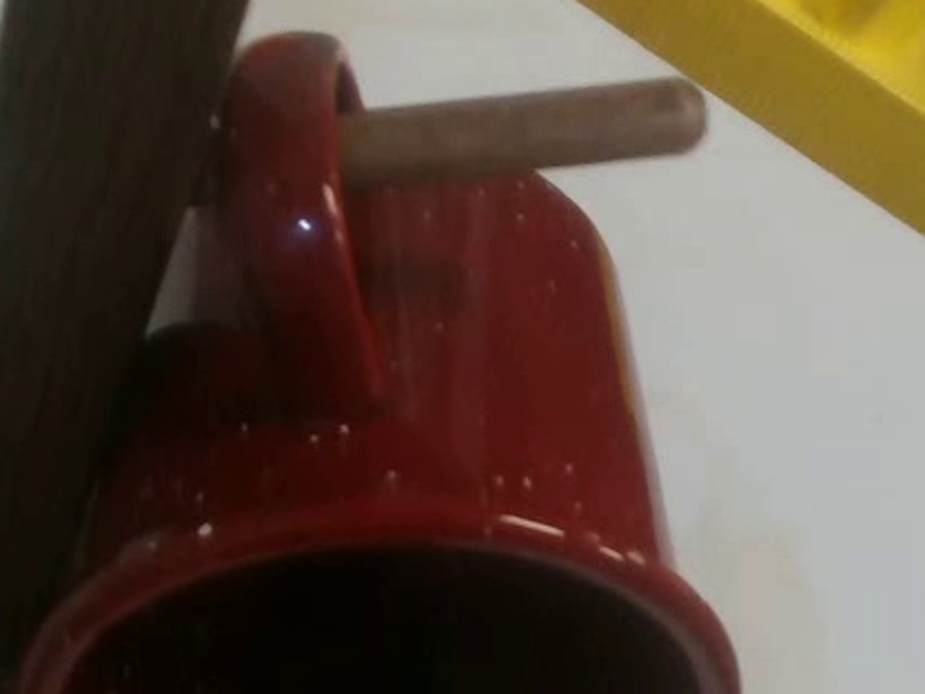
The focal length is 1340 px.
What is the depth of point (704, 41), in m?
0.77
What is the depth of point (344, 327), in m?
0.16
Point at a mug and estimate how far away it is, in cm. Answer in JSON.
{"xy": [375, 515], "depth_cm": 15.5}
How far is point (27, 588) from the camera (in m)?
0.22
